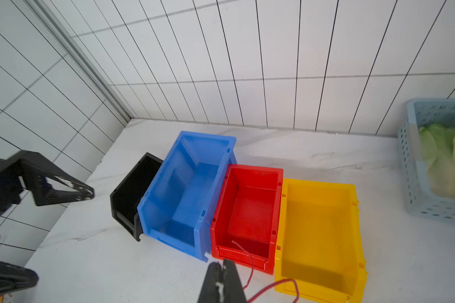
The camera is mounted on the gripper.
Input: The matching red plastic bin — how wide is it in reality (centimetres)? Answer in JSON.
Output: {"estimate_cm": 12.2}
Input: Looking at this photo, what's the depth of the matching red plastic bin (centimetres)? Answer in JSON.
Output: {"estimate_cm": 39.9}
